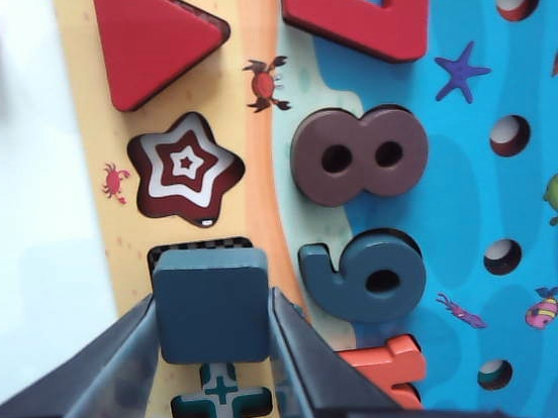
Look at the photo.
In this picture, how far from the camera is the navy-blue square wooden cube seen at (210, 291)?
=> 11.2 cm, roughly.
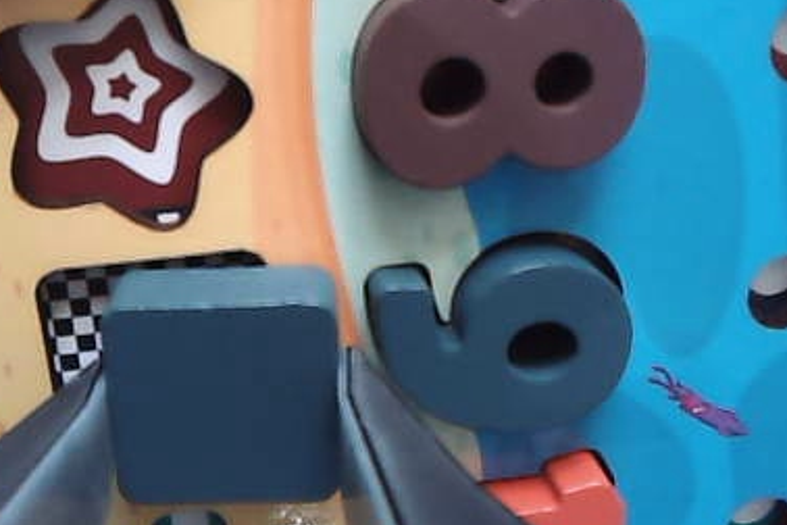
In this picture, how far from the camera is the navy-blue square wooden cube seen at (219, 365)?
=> 11.6 cm, roughly.
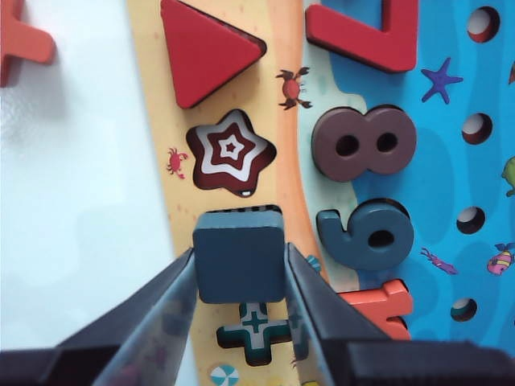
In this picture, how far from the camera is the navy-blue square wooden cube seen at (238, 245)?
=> 11.2 cm, roughly.
